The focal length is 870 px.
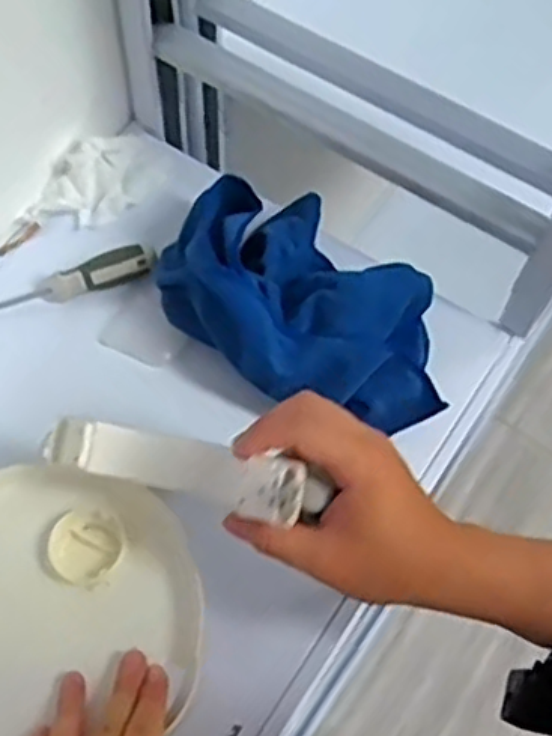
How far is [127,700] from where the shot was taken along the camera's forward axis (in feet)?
1.657

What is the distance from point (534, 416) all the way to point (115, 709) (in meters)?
1.474

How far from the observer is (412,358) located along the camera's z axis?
651mm

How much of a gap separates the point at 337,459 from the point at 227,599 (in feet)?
0.623

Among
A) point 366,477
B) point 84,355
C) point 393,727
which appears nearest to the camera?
point 366,477

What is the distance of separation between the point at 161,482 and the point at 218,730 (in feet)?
0.549

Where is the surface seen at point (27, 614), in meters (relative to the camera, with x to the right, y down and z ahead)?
(-0.160, 0.159, 0.564)

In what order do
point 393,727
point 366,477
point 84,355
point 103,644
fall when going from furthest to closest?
point 393,727 → point 84,355 → point 103,644 → point 366,477

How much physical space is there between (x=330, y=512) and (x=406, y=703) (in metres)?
1.266

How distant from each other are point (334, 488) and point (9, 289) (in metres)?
0.370

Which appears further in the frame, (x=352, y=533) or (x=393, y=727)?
(x=393, y=727)

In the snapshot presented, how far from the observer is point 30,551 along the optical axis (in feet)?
1.912

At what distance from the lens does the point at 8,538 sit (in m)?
0.587

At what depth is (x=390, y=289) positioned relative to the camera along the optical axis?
0.660 m

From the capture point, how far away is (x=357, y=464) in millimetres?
457

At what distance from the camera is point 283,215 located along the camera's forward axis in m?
0.707

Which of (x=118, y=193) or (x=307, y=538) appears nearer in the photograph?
(x=307, y=538)

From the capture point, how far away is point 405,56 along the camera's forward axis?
0.696m

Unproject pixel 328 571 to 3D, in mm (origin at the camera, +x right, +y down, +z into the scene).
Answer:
(28, 109, 469)

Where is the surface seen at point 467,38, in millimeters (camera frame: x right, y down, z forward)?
(142, -244, 648)

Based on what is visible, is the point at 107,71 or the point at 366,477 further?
the point at 107,71

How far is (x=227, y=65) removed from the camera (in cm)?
71.9

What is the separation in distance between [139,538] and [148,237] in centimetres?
27.6
